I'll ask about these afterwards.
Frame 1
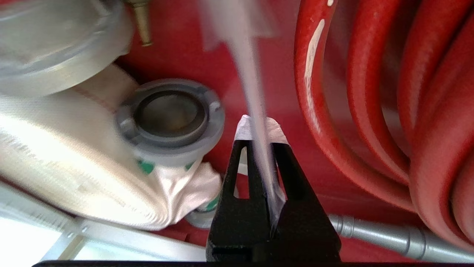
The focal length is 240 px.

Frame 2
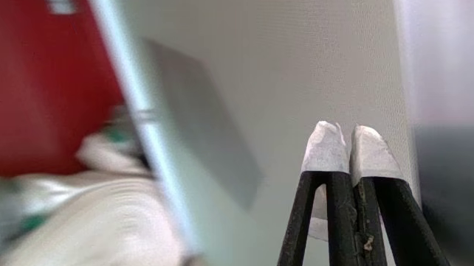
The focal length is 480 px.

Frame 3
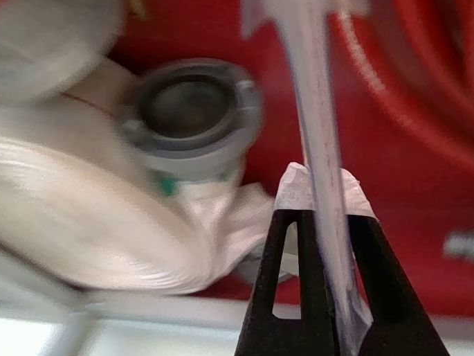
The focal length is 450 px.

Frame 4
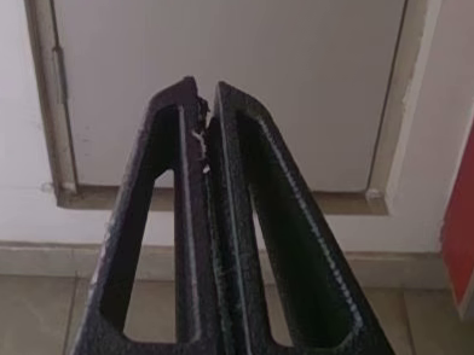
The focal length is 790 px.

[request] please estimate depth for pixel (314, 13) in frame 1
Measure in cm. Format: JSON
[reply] {"value_cm": 12.5}
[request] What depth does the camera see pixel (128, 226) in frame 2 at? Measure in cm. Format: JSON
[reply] {"value_cm": 70.5}
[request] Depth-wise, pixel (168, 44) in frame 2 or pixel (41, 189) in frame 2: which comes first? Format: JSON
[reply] {"value": "pixel (168, 44) in frame 2"}
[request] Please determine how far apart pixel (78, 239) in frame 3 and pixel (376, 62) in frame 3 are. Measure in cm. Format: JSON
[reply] {"value_cm": 31.2}
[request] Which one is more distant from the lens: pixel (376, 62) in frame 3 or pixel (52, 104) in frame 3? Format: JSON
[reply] {"value": "pixel (52, 104) in frame 3"}
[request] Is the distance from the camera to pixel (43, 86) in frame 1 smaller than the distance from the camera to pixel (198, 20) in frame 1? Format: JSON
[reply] {"value": true}
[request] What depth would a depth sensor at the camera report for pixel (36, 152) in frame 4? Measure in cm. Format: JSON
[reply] {"value_cm": 128.9}
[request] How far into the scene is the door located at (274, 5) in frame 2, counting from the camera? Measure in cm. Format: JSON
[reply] {"value_cm": 39.3}
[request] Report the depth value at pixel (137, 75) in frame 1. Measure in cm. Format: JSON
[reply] {"value_cm": 28.6}
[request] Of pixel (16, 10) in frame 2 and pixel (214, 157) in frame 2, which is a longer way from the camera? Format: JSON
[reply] {"value": "pixel (16, 10) in frame 2"}
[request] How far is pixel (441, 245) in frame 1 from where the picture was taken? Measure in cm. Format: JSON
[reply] {"value_cm": 30.8}
